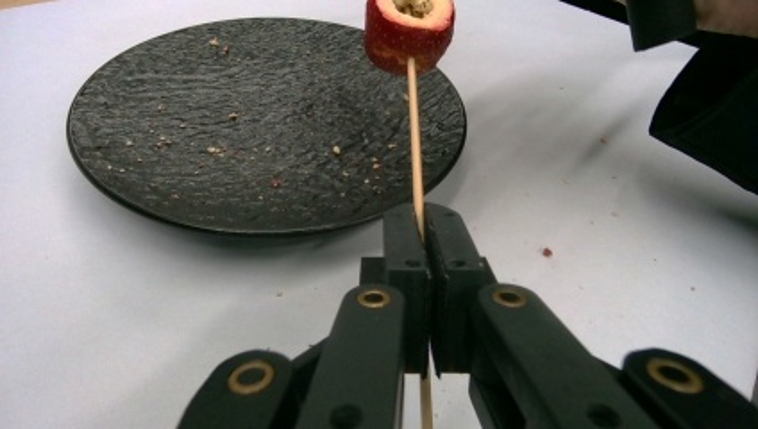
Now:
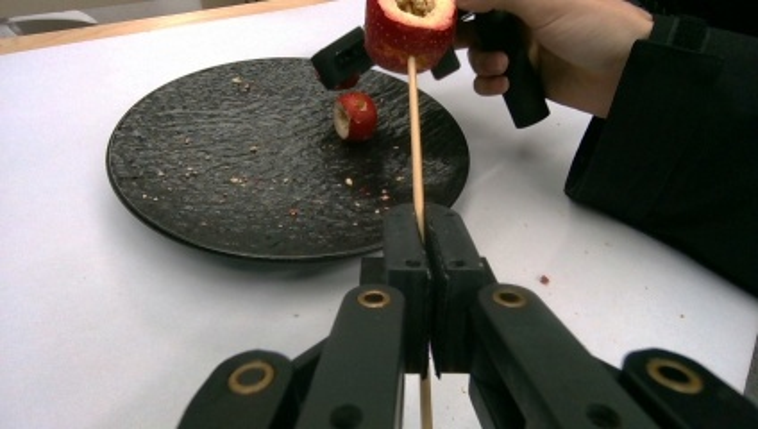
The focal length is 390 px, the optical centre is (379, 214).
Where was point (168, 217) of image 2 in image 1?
[136, 189]
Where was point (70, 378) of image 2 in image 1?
[29, 367]
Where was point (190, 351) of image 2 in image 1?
[163, 335]
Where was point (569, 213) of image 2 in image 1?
[575, 182]
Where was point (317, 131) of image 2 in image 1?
[302, 96]
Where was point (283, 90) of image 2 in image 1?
[265, 53]
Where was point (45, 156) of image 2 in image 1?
[3, 126]
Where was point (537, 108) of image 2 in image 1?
moved
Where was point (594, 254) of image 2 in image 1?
[600, 224]
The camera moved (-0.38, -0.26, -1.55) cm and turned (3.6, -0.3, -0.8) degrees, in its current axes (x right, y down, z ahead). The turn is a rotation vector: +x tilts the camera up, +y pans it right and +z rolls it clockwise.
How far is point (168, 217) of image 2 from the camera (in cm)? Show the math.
Match in image 1: (136, 189)
Lens distortion: small
With the camera's turn undone = (136, 189) rotated by (-3.6, 0.3, 0.8) degrees = (140, 210)
Parallax in x = 140 − 168 = -28 px
Pixels from centre = 140 − 379 = -239 px
Depth = (focal length × move right − pixels from centre × move ahead) ÷ parallax = (390 × (-0.38) − (-239) × (-1.55)) ÷ (-28) = (-148.2 − 370.45) ÷ (-28) = -518.65 ÷ (-28) = 18.5 cm
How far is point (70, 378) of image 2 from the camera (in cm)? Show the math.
Match in image 1: (29, 367)
Lens distortion: small
With the camera's turn undone = (29, 367) rotated by (-3.6, 0.3, 0.8) degrees = (21, 390)
Parallax in x = 21 − 70 = -49 px
Pixels from centre = 21 − 379 = -358 px
Depth = (focal length × move right − pixels from centre × move ahead) ÷ parallax = (390 × (-0.38) − (-358) × (-1.55)) ÷ (-49) = (-148.2 − 554.9) ÷ (-49) = -703.1 ÷ (-49) = 14.3 cm
